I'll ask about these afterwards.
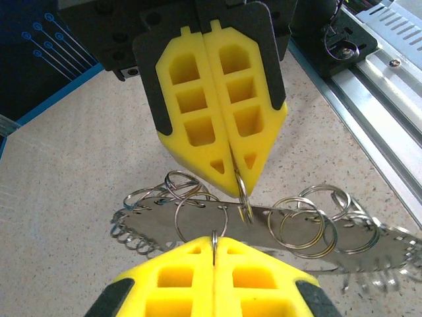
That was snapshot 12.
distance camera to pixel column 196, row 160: 9.6 cm
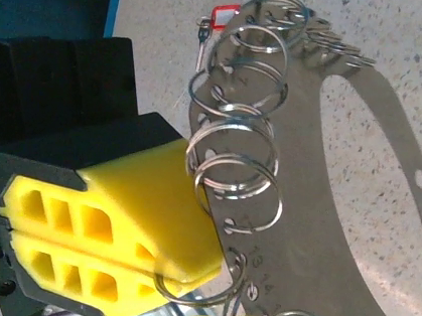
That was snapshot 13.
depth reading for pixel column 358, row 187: 24.7 cm
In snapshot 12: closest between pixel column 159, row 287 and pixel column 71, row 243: pixel column 159, row 287
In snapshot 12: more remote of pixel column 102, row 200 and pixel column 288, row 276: pixel column 102, row 200
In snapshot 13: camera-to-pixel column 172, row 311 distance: 41.6 cm
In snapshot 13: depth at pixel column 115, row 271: 10.3 cm
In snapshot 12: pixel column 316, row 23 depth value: 32.5 cm
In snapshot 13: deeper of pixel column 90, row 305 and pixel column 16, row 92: pixel column 16, row 92
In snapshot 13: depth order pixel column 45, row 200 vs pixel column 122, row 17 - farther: pixel column 122, row 17
